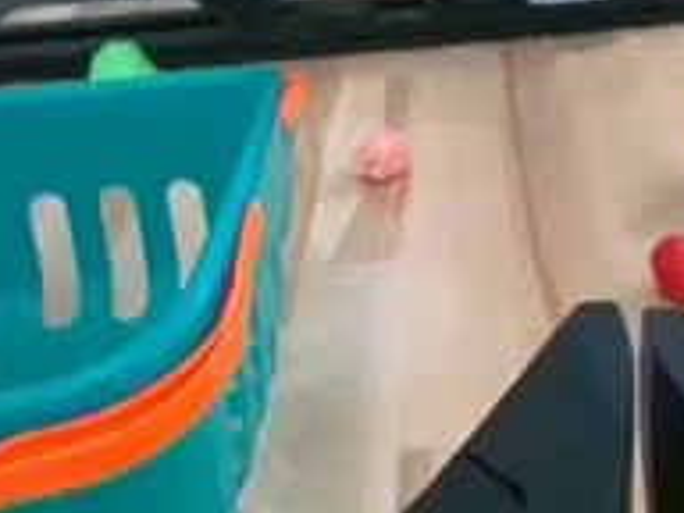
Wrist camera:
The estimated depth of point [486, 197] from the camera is 21.0 in.
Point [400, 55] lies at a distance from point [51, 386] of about 19.5 in.
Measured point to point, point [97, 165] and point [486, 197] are 6.7 in apart.
